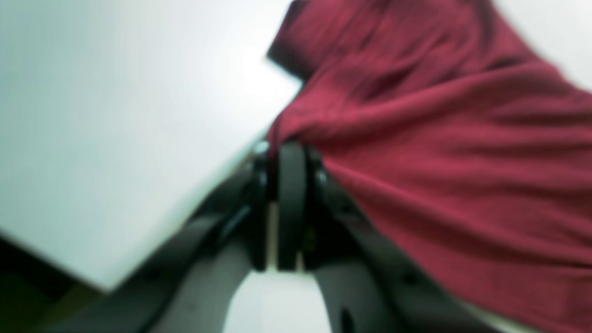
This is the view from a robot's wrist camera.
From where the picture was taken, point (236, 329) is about 171 mm away.
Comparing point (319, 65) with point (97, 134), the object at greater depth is point (319, 65).
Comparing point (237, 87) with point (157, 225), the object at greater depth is point (237, 87).
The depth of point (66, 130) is 149 mm.
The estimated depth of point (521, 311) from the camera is 222 mm.
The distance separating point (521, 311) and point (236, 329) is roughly 204 mm.
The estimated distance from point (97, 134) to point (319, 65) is 131 mm.
